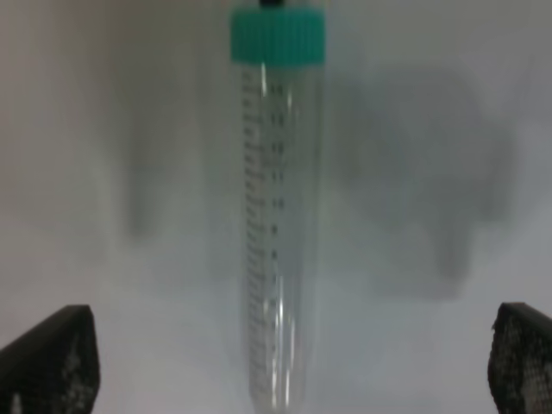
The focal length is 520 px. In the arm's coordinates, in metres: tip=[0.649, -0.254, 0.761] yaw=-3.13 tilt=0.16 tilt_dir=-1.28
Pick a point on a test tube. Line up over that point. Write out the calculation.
Test tube: at (278, 216)
Going straight down, the gripper lands at: (294, 299)
Gap right in the picture ≈ -0.004 m
Gap up in the picture ≈ 0.025 m
Picture right, in the arm's axes = (cos(yaw), sin(yaw)) = (cos(-3.13), sin(-3.13)) = (-1.000, -0.012)
Picture up, in the arm's axes = (-sin(yaw), cos(yaw)) = (0.012, -1.000)
Move = gap right × picture right + gap up × picture up = -0.004 × (-1.000, -0.012) + 0.025 × (0.012, -1.000) = (0.004, -0.025) m
Target = tip + move = (0.649, -0.254) + (0.004, -0.025) = (0.653, -0.279) m
Length of the move = √(0.004² + (-0.025)²) = 0.025 m
Already lined up (within 0.02 m)? 0.025 ≥ 0.02, so no
